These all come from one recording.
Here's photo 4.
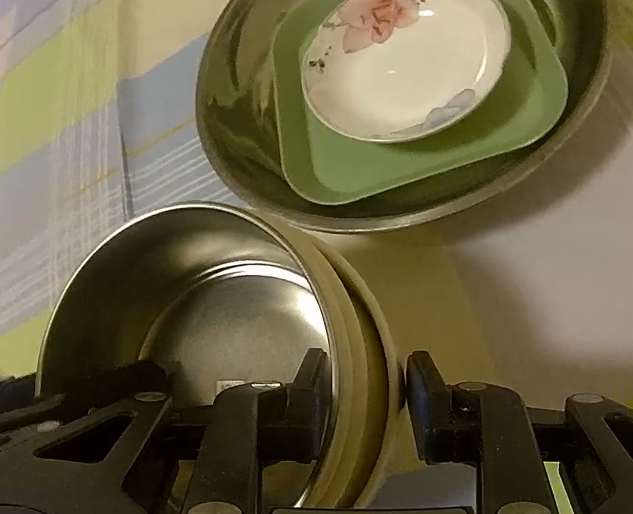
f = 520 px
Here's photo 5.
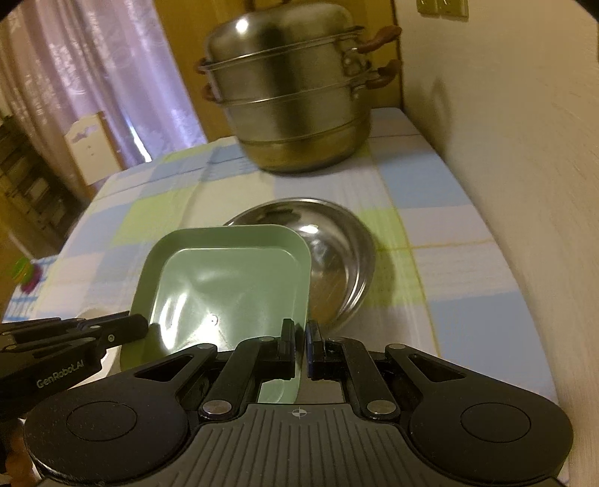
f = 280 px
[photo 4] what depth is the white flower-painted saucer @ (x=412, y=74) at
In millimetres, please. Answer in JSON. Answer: {"estimate_mm": 250}
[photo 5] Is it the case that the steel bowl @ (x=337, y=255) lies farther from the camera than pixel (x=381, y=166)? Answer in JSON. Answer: {"estimate": false}
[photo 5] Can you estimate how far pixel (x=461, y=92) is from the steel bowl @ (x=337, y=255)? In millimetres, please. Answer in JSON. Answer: {"estimate_mm": 309}
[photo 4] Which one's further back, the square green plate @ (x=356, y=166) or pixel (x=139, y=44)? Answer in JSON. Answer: {"estimate": "pixel (x=139, y=44)"}
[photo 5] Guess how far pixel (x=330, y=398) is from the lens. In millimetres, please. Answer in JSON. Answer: {"estimate_mm": 223}
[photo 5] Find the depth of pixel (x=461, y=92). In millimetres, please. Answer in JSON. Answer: {"estimate_mm": 305}
